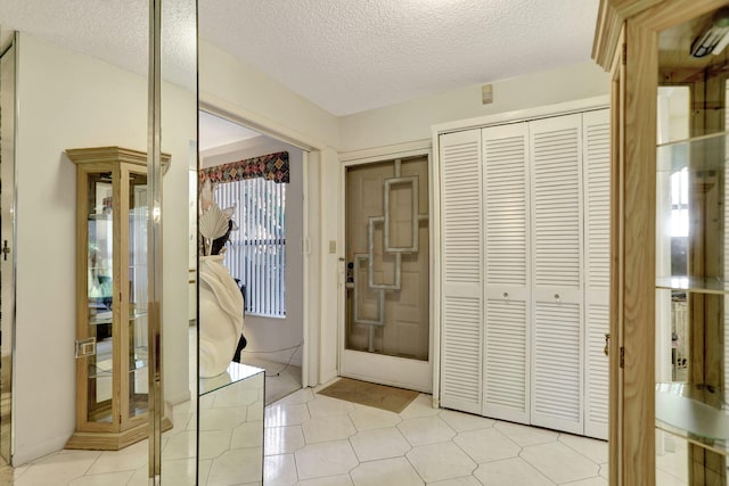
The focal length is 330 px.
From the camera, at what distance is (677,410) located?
881 mm

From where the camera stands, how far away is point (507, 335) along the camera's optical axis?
2.34 meters

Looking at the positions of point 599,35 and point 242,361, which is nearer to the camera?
point 599,35

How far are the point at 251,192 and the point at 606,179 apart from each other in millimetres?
3574

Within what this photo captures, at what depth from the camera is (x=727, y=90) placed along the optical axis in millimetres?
908

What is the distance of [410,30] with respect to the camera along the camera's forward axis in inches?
76.5

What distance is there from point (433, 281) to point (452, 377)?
2.47 feet

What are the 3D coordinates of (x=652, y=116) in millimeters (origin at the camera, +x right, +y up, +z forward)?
(736, 323, 836)

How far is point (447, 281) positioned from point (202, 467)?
1895mm

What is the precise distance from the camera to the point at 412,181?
2996 mm

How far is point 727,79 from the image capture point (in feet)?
2.99

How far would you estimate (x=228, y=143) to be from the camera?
4.06 meters

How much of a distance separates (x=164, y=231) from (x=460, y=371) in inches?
90.0

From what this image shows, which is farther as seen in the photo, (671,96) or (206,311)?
(206,311)

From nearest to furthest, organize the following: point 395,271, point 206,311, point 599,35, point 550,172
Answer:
point 599,35
point 206,311
point 550,172
point 395,271

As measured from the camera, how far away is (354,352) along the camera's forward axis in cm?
316

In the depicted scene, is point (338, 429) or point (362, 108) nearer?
point (338, 429)

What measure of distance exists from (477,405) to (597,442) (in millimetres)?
725

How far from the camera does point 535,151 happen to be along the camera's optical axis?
2268 millimetres

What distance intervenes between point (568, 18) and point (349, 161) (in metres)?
1.96

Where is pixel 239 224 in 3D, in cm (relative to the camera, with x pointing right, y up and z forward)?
(-160, 23, 420)

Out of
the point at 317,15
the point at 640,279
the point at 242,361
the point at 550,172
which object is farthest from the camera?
the point at 242,361

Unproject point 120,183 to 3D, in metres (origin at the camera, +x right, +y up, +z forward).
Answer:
(-0.56, 0.14, 0.75)
